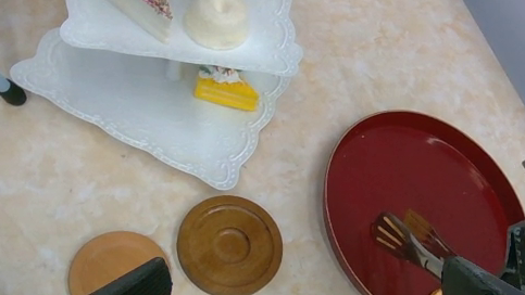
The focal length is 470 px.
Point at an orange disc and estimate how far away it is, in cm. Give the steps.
Location: (114, 263)
Edge pixels: (67, 276), (152, 240)
Span in the image = sqrt((152 - 67)**2 + (276 - 240)**2) = 92 px
Physical span ~ 8.1 cm
Depth = focal length * physical span / span in the image = 470 * 8.1 / 92 = 41.4 cm
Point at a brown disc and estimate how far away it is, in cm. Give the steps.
Location: (229, 245)
Edge pixels: (176, 247), (282, 247)
Span in the image = 282 - 176 = 106 px
Physical span ~ 10.9 cm
Depth = focal length * physical span / span in the image = 470 * 10.9 / 106 = 48.3 cm
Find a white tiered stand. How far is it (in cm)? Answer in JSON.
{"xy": [152, 122], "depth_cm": 51.1}
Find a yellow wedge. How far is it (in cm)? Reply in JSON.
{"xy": [226, 89], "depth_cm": 53.6}
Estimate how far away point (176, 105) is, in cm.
53.2
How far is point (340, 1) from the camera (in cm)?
71.9
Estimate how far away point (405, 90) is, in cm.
69.3
